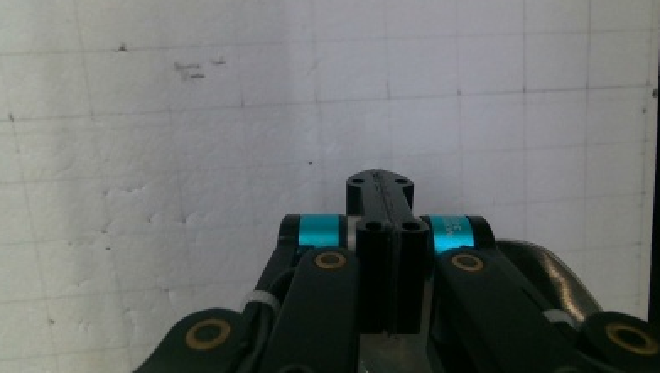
measured depth of the spot at pixel (x=198, y=26) (cm):
11.6
the spot at pixel (x=58, y=127) distance to camera (cm):
11.7
the spot at pixel (x=218, y=135) depth value (cm):
12.1
the spot at pixel (x=129, y=110) z distance from camera (cm):
11.8
